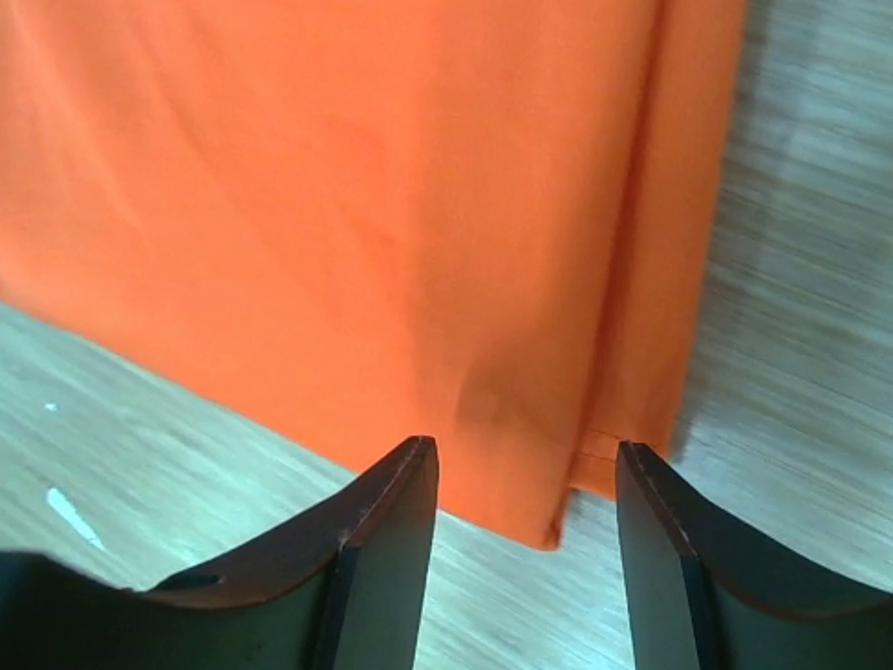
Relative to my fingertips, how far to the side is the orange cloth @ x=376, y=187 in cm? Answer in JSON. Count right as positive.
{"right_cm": -3.3}

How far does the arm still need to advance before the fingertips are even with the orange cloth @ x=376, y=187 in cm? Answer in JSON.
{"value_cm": 5.0}

